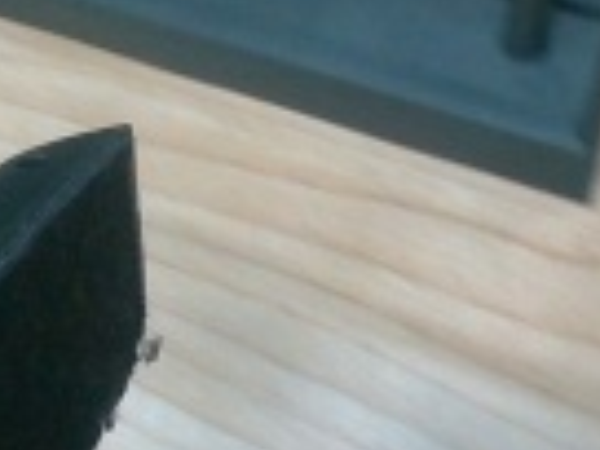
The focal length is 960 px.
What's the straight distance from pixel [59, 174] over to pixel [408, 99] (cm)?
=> about 10.1 cm
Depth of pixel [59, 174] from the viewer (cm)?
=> about 8.6 cm
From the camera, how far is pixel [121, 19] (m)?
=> about 0.200 m
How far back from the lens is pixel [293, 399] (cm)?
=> about 15.5 cm
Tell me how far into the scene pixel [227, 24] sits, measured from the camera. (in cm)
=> about 19.1 cm
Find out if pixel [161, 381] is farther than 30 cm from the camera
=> no
